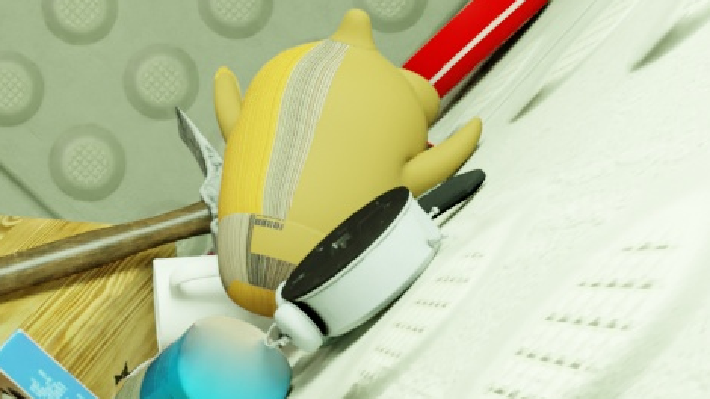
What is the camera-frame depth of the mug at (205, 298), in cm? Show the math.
Edges: (154, 320), (271, 321)
Physical span across the view ~ 8.9 cm
Span in the image = sqrt((271 - 154)**2 + (321 - 320)**2) = 117 px
Focal length ~ 1390 px
Distance = focal length * physical span / span in the image = 1390 * 8.9 / 117 = 105.7 cm
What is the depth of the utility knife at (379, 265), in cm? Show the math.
Edges: (434, 220), (326, 335)
Physical span across the view ~ 9.9 cm
Span in the image = sqrt((434 - 326)**2 + (335 - 220)**2) = 158 px
Distance = focal length * physical span / span in the image = 1390 * 9.9 / 158 = 87.1 cm
